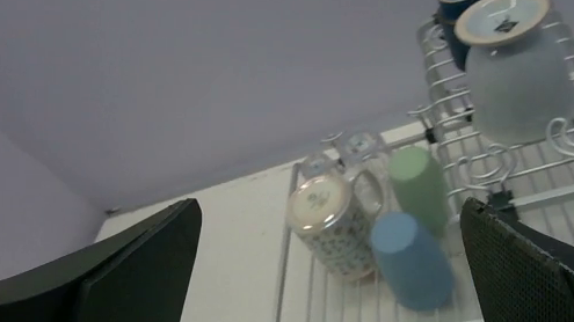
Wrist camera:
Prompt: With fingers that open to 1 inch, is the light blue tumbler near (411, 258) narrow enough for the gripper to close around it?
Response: no

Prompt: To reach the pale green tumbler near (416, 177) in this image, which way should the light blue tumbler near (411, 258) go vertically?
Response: up

